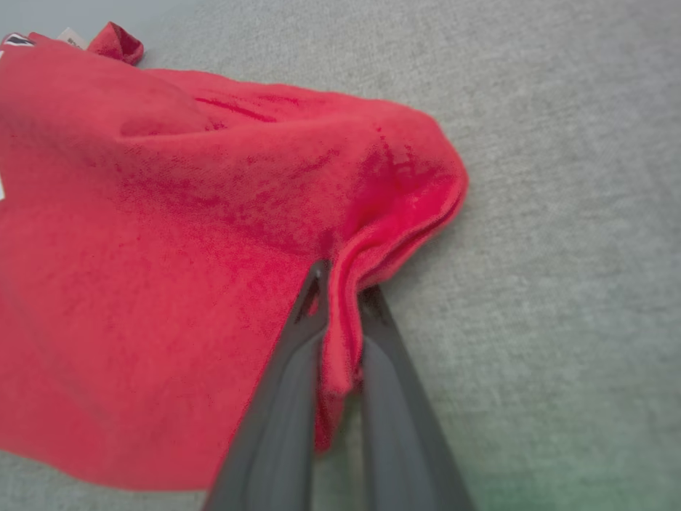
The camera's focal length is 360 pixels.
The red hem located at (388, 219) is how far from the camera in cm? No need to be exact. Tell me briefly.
The depth is 9 cm.
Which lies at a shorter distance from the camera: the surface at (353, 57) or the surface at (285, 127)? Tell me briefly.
The surface at (285, 127), it seems.
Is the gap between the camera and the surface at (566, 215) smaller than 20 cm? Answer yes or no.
yes
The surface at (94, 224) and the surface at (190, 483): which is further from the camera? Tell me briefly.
The farther one is the surface at (94, 224).
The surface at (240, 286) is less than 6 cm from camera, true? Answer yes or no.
no
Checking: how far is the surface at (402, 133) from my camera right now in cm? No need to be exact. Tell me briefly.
Maybe 9 cm.
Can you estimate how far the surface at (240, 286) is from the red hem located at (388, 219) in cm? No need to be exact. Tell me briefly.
Roughly 4 cm in a straight line.
